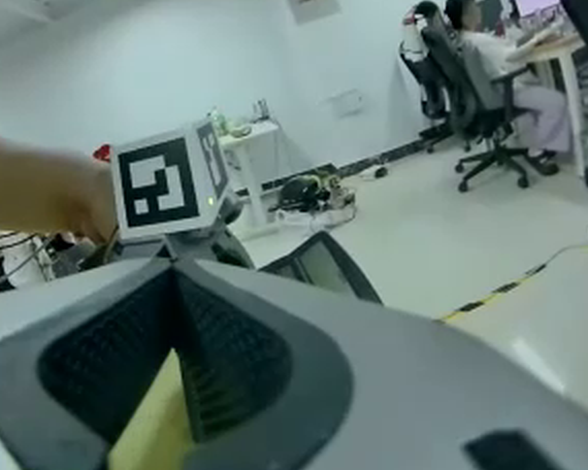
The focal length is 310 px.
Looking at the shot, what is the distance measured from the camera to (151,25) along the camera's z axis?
97.60 inches

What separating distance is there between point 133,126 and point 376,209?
248.2cm

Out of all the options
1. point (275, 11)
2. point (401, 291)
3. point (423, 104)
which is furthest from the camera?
point (423, 104)

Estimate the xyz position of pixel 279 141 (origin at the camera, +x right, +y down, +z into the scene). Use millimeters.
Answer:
(-114, -919, 3104)

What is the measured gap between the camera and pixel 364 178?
3.016 meters

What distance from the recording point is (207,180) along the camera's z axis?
189 millimetres

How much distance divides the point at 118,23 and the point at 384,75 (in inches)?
114.66

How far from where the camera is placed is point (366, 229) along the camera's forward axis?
218.0 centimetres

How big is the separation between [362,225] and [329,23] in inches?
78.10

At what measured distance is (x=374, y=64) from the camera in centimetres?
291.2

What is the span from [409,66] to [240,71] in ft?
5.490

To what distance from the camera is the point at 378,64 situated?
291.5cm

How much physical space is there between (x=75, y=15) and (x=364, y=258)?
3737mm

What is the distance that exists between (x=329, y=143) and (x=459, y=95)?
1.454m

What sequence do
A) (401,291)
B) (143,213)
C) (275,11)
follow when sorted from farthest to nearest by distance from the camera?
(275,11)
(401,291)
(143,213)

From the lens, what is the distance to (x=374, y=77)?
2955mm

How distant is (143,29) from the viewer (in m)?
2.482

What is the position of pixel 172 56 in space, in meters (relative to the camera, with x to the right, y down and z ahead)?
(-1.162, -1.786, 2.638)

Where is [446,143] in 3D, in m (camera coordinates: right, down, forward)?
(1.575, -0.806, 3.172)

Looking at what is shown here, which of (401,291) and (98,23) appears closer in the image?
(401,291)

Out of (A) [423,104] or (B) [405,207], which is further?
(A) [423,104]

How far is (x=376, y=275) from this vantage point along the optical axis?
5.730ft
